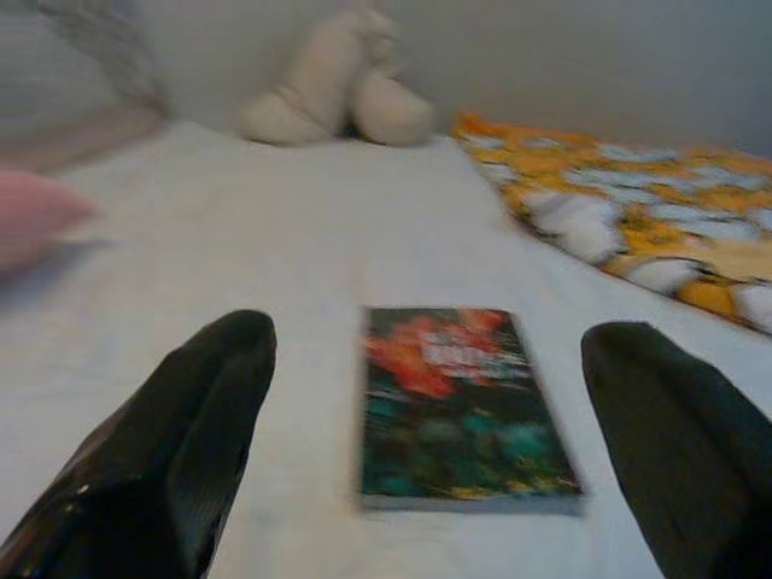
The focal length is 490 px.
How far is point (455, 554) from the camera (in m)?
0.27
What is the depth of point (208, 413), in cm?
6.7
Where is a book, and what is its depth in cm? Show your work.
Location: (456, 405)
Endpoints: (364, 405), (547, 405)
Size in the image = 547 - 364 = 183 px
True size ≈ 13.5 cm
Depth = focal length × true size / size in the image = 490 × 13.5 / 183 = 36.1 cm
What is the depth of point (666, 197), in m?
0.83
